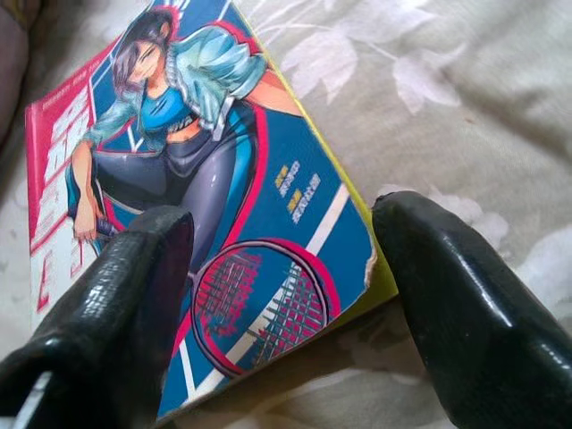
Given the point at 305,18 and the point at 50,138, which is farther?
the point at 50,138

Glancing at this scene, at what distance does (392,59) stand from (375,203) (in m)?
0.056

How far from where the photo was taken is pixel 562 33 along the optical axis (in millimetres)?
97

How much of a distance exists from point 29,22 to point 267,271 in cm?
29.8

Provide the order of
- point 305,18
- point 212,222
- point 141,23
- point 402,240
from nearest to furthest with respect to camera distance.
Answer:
point 402,240 → point 212,222 → point 305,18 → point 141,23

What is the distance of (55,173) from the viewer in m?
0.181

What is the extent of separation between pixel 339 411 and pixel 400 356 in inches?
0.85

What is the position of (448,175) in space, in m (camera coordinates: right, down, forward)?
(0.046, -0.010, 0.100)

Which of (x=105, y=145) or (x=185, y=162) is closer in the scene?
(x=185, y=162)

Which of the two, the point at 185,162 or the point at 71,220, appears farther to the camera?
the point at 71,220

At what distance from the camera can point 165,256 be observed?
7.2 cm

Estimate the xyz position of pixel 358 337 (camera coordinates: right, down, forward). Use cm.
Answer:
(2.0, 3.3, 9.3)

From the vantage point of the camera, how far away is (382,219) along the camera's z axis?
9.4cm

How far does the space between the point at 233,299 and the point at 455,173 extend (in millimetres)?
73

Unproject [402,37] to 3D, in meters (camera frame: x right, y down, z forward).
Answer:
(0.041, -0.060, 0.124)

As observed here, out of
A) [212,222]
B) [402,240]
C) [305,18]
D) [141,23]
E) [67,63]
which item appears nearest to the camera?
[402,240]

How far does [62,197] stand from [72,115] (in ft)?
0.169

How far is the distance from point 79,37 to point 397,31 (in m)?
0.222

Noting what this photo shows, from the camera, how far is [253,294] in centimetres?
10.3

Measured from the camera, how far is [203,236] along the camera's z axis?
120mm

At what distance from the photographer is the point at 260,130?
12.1 centimetres

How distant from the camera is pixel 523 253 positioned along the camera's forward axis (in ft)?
0.269

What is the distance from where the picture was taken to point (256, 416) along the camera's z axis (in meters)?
0.099
